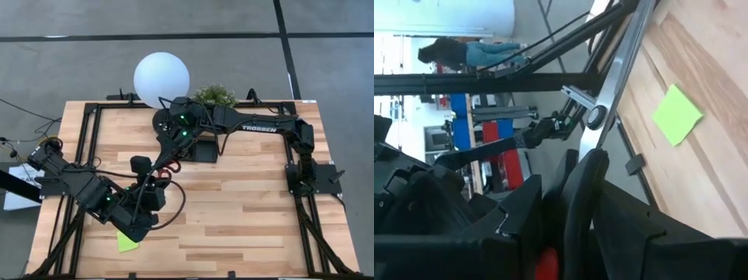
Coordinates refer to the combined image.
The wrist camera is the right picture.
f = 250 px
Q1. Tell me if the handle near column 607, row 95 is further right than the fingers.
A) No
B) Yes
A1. B) Yes

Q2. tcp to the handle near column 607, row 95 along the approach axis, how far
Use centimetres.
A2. 1.8 centimetres.

